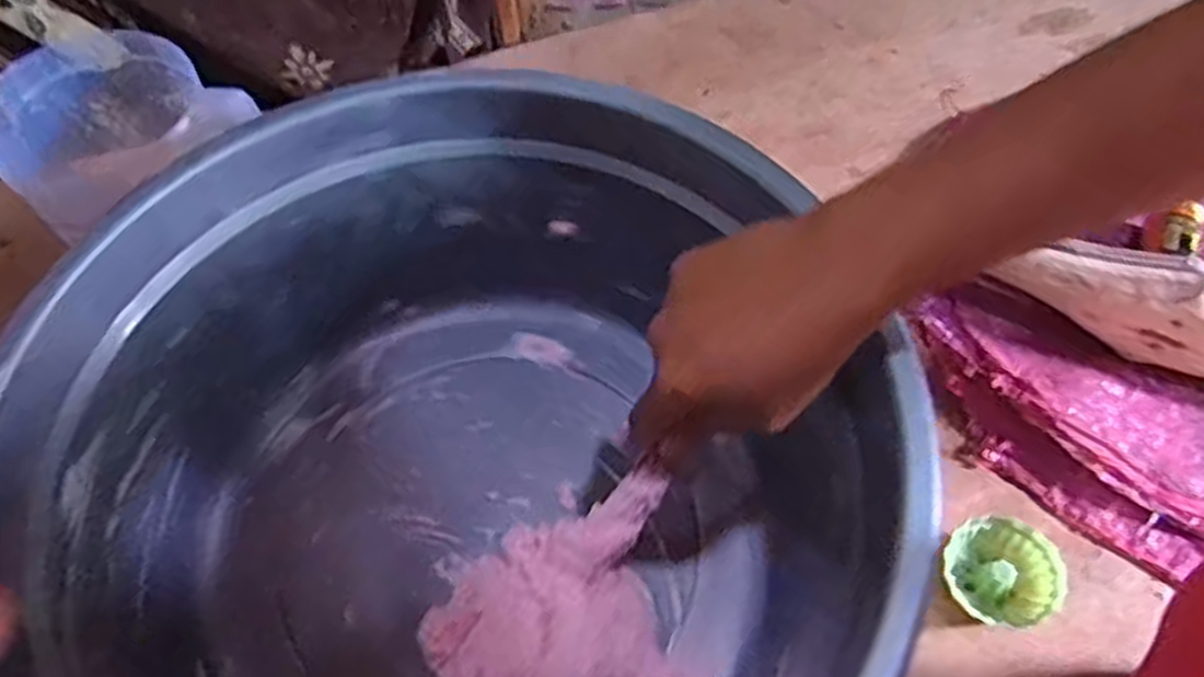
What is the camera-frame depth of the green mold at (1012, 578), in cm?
49.5
